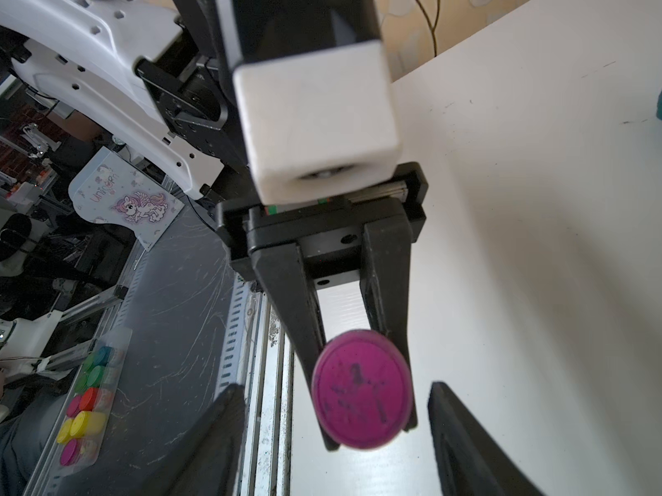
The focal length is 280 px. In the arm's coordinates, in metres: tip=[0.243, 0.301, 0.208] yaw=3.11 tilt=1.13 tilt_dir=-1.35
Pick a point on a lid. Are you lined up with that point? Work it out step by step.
Lid: at (361, 390)
Where the gripper would land if lowered vertically: (332, 402)
Gap right in the picture ≈ 0.011 m
Gap up in the picture ≈ 0.003 m
Picture right, in the arm's axes = (cos(yaw), sin(yaw)) = (cos(3.11), sin(3.11)) = (-1.000, 0.032)
Picture up, in the arm's axes = (-sin(yaw), cos(yaw)) = (-0.032, -1.000)
Move = gap right × picture right + gap up × picture up = 0.011 × (-1.000, 0.032) + 0.003 × (-0.032, -1.000) = (-0.011, -0.003) m
New position = tip + move = (0.243, 0.301) + (-0.011, -0.003) = (0.232, 0.298) m
Length of the move = √((-0.011)² + (-0.003)²) = 0.011 m
Lined up (within 0.02 m)? 0.011 < 0.02, so yes
